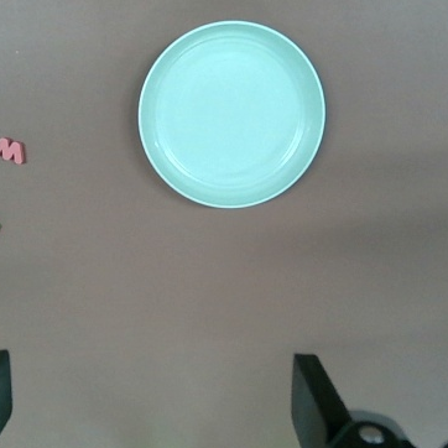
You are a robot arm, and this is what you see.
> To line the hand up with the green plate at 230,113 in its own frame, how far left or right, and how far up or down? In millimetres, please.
right 62 millimetres, up 101 millimetres
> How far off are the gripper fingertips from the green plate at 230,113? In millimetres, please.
398 millimetres
